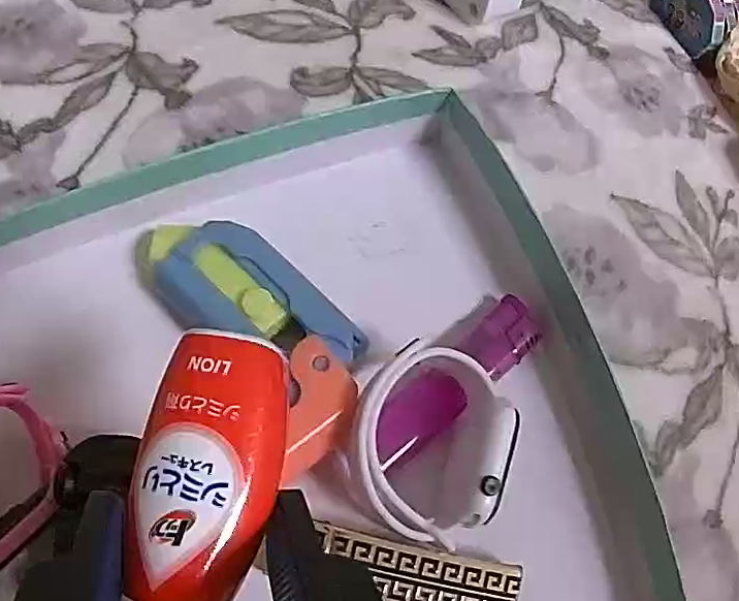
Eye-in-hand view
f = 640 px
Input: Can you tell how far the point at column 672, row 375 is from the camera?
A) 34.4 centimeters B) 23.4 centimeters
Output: B) 23.4 centimeters
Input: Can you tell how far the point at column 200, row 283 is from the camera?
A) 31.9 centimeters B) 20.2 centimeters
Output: B) 20.2 centimeters
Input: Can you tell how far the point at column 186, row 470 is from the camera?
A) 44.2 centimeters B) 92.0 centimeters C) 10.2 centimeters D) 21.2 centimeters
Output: C) 10.2 centimeters
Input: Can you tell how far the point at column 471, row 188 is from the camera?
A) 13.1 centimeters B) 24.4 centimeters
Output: B) 24.4 centimeters
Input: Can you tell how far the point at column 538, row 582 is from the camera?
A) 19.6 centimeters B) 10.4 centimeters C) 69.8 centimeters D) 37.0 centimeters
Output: A) 19.6 centimeters
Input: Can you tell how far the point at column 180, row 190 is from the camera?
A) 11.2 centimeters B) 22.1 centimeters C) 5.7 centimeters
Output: B) 22.1 centimeters
